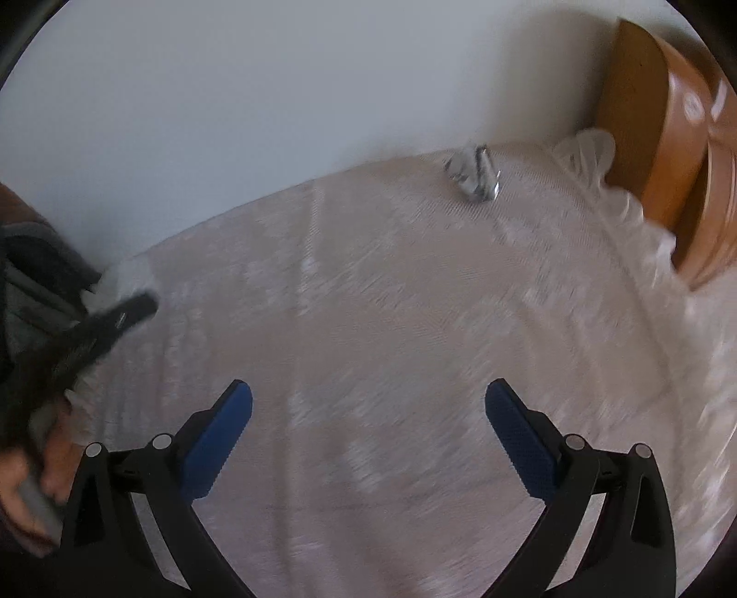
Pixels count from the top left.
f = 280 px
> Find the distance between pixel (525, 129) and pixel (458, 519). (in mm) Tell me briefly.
A string stretched from pixel (525, 129) to pixel (458, 519) would measure 325 mm.
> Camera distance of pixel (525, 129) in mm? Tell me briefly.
Pixel (525, 129) has a depth from the camera of 206 mm.
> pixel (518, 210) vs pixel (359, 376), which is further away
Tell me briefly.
Of the two, pixel (518, 210) and pixel (359, 376), the farther is pixel (518, 210).
